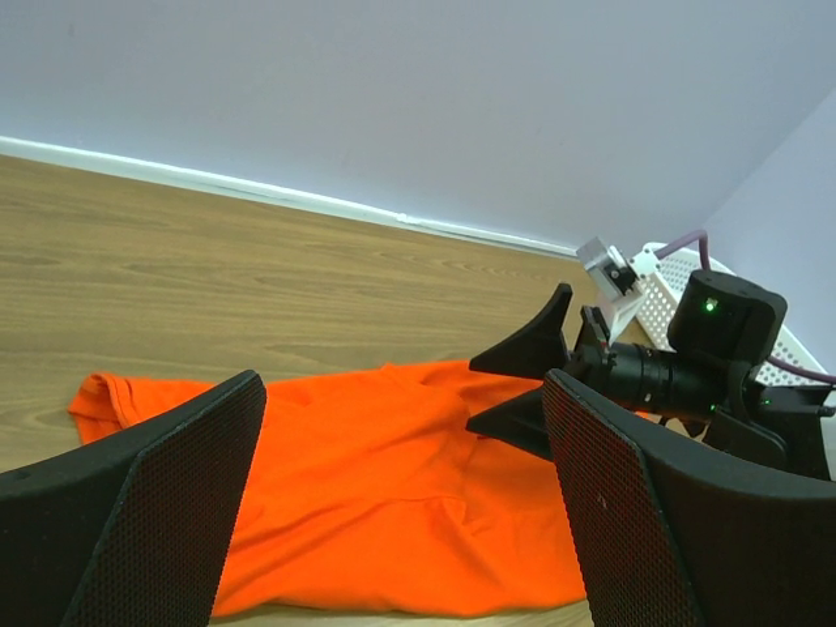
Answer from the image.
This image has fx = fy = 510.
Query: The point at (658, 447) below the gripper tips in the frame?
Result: yes
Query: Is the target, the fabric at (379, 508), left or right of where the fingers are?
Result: left
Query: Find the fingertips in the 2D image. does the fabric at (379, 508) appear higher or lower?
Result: lower
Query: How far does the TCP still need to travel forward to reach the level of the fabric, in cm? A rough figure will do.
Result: approximately 6 cm
